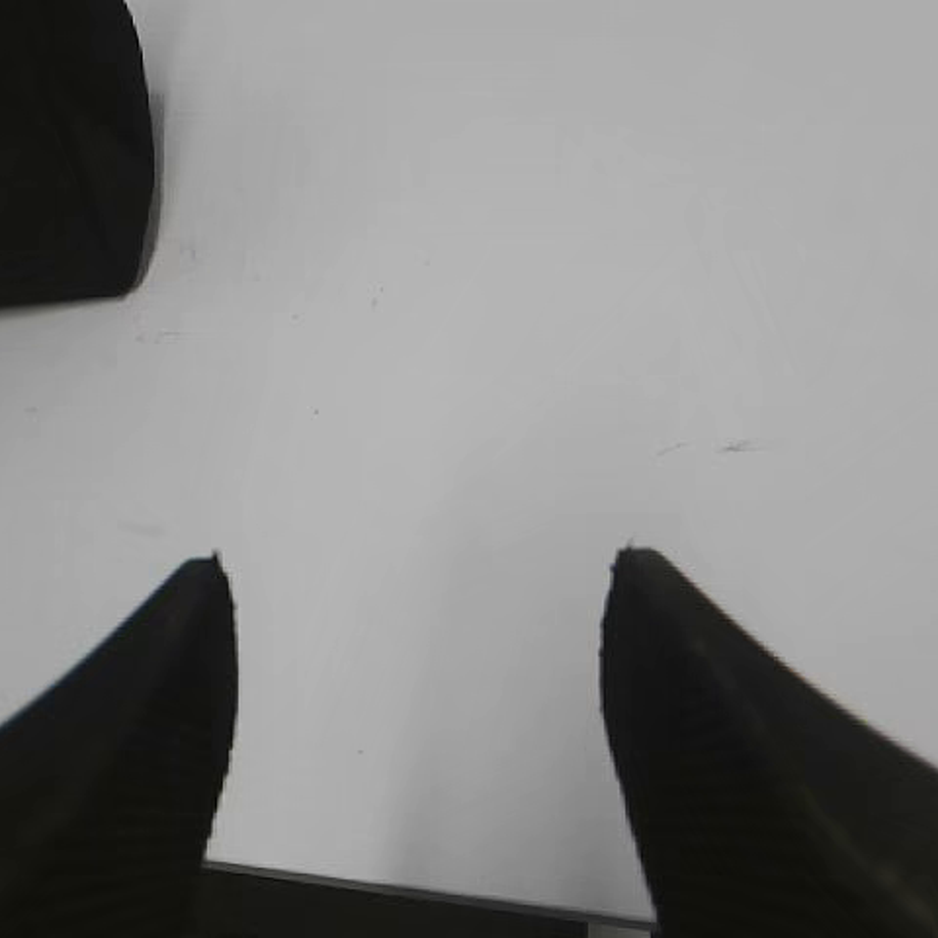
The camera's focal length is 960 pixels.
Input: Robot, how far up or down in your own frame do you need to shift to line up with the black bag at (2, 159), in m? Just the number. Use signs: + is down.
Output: -0.014
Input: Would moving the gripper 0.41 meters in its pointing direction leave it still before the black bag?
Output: No.
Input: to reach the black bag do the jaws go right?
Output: No.
